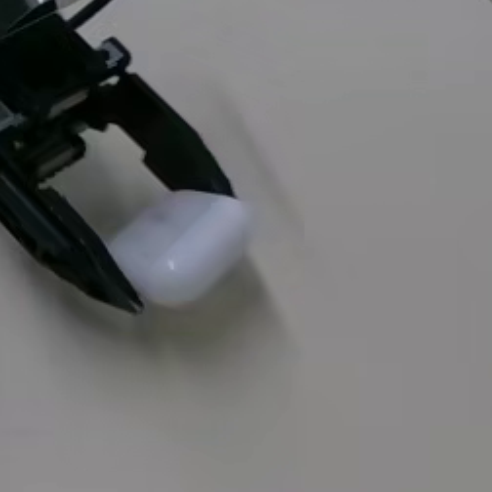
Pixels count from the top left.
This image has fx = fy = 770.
Any idea how wide the case is?
~0.052 meters

How far into the scene is the case, counting from the camera?
~0.272 meters

